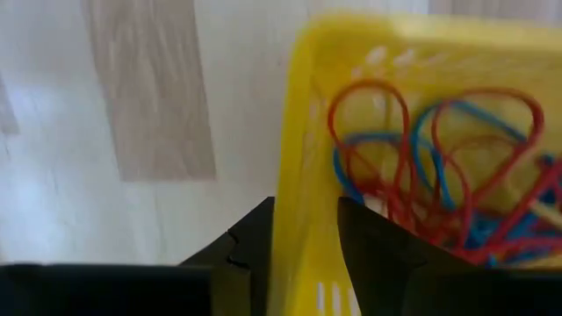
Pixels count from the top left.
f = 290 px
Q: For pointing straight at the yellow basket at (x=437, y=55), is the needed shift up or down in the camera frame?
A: up
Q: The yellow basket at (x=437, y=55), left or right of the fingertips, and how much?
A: right by 0.045m
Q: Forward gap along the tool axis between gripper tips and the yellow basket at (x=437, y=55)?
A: 0.011m
